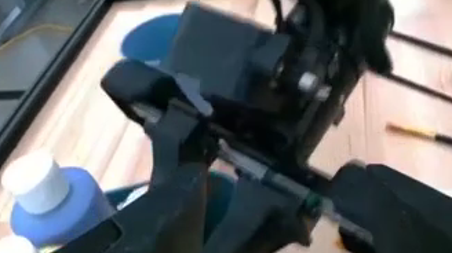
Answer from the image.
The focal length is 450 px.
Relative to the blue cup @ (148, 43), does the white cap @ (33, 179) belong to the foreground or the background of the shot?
The foreground
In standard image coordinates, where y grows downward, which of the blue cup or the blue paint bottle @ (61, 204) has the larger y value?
The blue paint bottle
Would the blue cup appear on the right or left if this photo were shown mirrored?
Right
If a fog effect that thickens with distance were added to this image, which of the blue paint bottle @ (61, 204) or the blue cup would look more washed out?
The blue cup
